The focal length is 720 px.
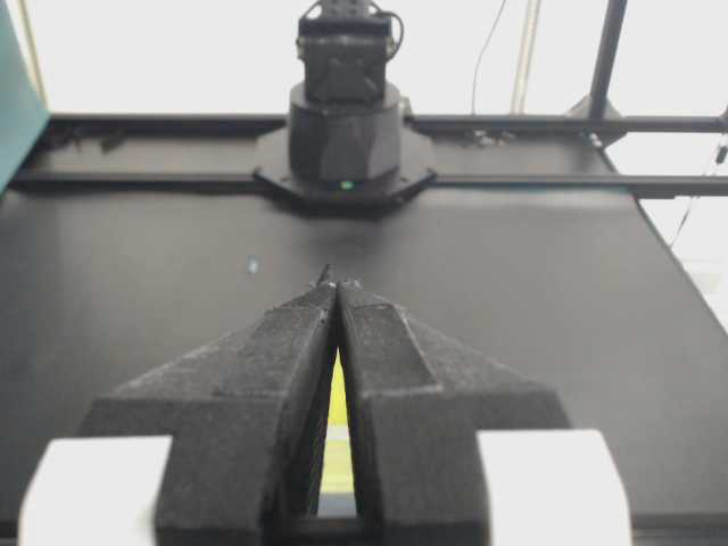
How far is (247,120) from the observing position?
0.960 meters

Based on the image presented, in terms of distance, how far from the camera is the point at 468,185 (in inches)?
32.70

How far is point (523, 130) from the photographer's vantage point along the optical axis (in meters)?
0.978

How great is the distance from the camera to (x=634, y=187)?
82.8cm

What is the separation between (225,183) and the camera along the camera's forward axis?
2.672 feet
